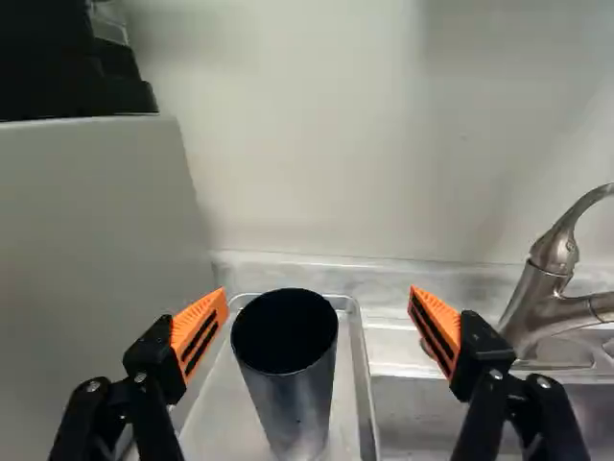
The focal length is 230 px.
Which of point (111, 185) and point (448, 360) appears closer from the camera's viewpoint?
point (448, 360)

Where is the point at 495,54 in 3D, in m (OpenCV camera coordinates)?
(0.227, -0.233, 0.282)

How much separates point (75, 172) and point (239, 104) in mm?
227

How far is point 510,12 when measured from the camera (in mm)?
262

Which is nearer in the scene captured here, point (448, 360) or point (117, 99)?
point (448, 360)

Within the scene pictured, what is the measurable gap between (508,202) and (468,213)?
0.199 feet

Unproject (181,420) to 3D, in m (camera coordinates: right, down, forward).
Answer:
(-0.157, 0.212, 0.265)

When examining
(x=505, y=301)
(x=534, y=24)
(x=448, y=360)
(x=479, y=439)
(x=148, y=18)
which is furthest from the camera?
(x=505, y=301)

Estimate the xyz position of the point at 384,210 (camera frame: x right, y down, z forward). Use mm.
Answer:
(115, -48, 387)

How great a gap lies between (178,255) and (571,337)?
2.079ft

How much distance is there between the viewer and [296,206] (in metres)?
0.396

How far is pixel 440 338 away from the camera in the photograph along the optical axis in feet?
0.434

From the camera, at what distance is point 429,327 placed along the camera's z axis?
146mm

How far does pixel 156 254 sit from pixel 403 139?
0.358 m

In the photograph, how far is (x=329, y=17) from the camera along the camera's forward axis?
0.280 metres

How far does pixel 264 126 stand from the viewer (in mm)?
343

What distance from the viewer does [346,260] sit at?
1.387 feet

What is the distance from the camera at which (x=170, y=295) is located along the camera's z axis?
0.952 ft

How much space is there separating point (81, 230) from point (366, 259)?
0.374m

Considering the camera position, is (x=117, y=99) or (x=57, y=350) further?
(x=117, y=99)

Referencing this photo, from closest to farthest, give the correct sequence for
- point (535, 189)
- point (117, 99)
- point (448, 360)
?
1. point (448, 360)
2. point (117, 99)
3. point (535, 189)

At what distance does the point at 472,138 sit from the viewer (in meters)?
0.327

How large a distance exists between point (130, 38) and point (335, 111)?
0.299 meters
